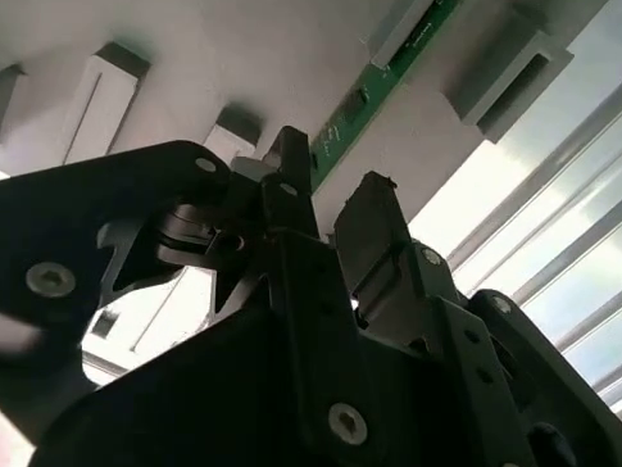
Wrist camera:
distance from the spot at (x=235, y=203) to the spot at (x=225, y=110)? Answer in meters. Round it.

Roughly 0.08 meters in a straight line.

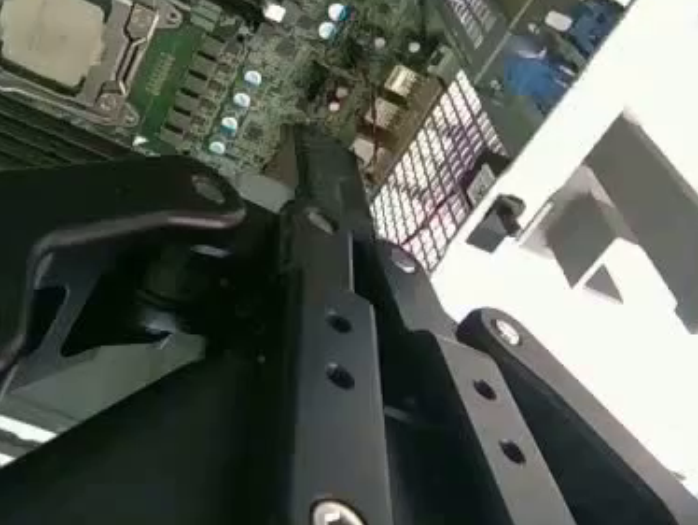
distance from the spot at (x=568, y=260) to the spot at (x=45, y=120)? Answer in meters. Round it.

Roughly 0.28 meters in a straight line.

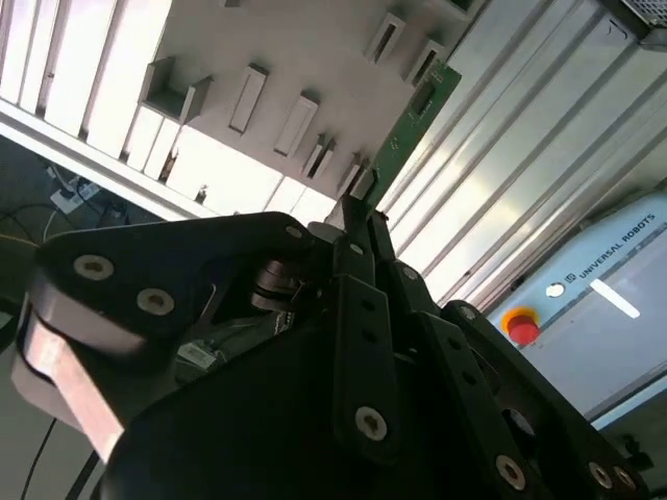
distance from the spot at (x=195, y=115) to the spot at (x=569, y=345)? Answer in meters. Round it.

Roughly 0.44 meters in a straight line.

